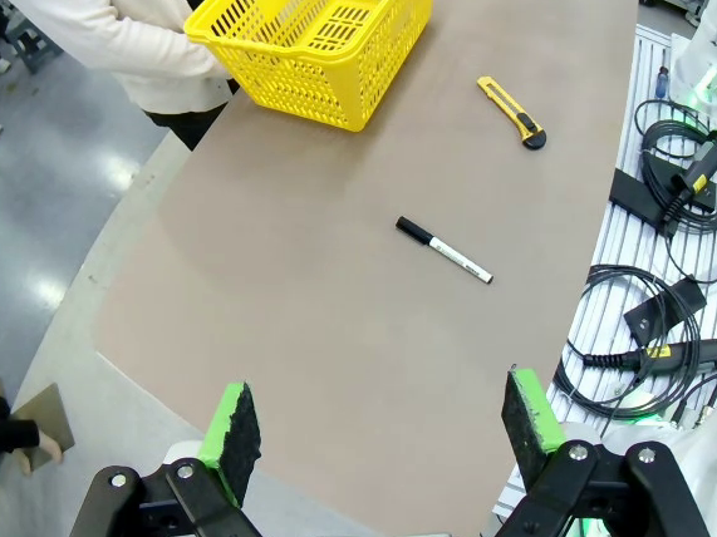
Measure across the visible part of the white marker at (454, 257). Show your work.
Physical size ≈ 13.5 cm
Endpoints: (398, 221), (491, 281)
Size in the image = √((491 - 398)² + (281 - 221)²) = 111 px
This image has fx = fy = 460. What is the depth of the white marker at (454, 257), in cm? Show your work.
Distance = focal length × physical size / size in the image = 460 × 13.5 / 111 = 55.9 cm
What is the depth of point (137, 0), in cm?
56.4
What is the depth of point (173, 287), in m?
0.587
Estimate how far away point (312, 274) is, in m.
0.563
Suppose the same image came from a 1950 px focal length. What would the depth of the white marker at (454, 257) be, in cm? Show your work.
Distance = focal length × physical size / size in the image = 1950 × 13.5 / 111 = 237.2 cm
